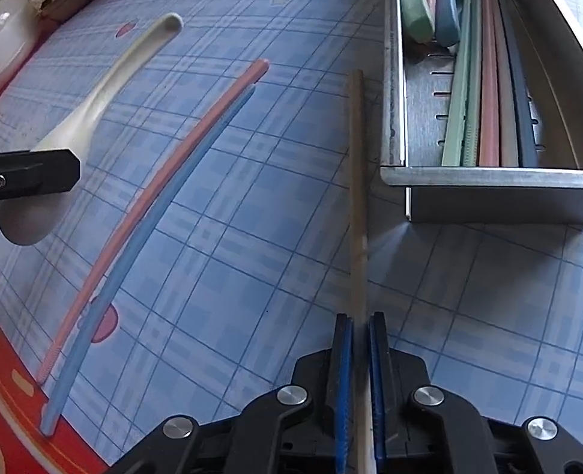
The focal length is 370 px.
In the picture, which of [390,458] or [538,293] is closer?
[390,458]

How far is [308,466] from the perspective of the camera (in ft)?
0.223

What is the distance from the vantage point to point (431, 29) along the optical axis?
16.5 cm

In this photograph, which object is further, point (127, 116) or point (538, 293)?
point (127, 116)

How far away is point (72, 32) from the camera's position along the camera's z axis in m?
0.370

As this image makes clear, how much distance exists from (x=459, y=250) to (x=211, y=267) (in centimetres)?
10.4

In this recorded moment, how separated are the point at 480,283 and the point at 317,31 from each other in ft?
0.597

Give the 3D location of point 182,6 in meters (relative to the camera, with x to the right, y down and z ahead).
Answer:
(-0.111, -0.210, 0.287)

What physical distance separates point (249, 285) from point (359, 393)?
0.201ft

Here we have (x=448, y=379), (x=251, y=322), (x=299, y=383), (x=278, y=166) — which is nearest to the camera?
(x=299, y=383)

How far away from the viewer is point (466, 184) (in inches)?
3.91

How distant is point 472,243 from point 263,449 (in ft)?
0.355

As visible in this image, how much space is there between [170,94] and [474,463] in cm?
24.6

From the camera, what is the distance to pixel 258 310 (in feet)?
0.477

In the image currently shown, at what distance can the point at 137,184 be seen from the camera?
0.643ft

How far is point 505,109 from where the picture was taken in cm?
14.4

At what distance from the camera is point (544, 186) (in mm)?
91

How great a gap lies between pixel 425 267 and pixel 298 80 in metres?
0.126

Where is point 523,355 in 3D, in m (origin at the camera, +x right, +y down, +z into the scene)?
(0.081, 0.044, 0.108)

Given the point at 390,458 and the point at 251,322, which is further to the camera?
the point at 251,322

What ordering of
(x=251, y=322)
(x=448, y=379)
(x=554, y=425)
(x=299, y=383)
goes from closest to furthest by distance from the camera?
(x=554, y=425), (x=299, y=383), (x=448, y=379), (x=251, y=322)

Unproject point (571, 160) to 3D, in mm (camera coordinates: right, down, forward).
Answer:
(125, -35, 130)

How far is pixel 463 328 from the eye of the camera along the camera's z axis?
0.119 metres
